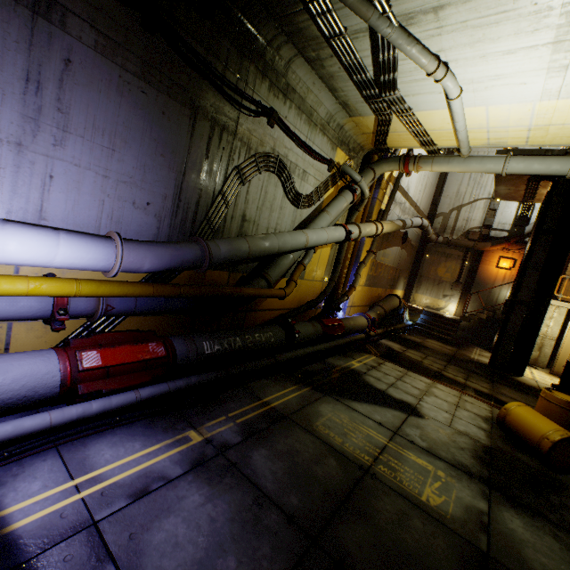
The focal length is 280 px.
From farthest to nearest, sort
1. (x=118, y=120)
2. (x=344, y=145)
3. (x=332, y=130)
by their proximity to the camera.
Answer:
(x=344, y=145) > (x=332, y=130) > (x=118, y=120)

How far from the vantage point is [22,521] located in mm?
2496

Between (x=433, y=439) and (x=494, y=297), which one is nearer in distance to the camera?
(x=433, y=439)

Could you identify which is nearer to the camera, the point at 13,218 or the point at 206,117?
the point at 13,218

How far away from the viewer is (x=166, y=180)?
5.29 meters

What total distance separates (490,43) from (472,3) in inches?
37.1

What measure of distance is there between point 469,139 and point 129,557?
432 inches

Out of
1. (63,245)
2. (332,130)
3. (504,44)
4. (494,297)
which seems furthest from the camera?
(494,297)

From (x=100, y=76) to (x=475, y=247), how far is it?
20.1 meters

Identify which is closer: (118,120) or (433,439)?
(118,120)

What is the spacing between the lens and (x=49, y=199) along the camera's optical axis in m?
4.07

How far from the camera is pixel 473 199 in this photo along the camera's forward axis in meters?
18.8

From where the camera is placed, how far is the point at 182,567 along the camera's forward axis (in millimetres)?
2447

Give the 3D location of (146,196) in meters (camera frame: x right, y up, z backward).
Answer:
(-2.47, 1.58, -5.09)

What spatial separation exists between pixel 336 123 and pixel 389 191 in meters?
6.03

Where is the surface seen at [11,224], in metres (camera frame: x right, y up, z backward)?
(-2.91, 0.64, -3.03)

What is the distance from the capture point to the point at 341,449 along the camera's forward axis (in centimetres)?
452

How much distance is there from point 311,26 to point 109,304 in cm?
635

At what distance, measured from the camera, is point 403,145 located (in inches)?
380

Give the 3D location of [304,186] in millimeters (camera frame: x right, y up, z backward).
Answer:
(571, 2935, -8500)

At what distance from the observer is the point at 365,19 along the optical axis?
478cm

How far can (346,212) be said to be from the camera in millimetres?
10961

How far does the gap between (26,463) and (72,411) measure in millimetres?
610
